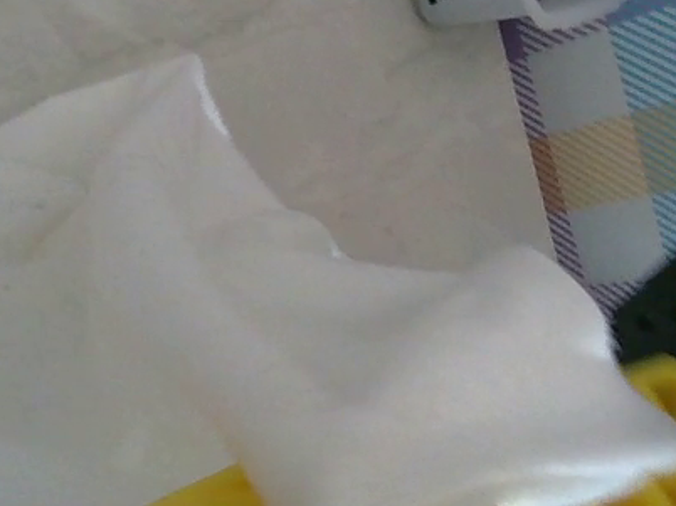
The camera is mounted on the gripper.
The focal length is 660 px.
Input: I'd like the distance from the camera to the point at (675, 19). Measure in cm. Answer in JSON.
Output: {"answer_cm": 62.5}
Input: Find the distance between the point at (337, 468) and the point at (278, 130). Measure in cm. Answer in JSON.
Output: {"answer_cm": 35.1}
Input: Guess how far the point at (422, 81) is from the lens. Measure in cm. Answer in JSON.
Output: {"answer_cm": 53.5}
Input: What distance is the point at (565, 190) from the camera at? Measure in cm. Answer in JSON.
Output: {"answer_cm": 73.4}
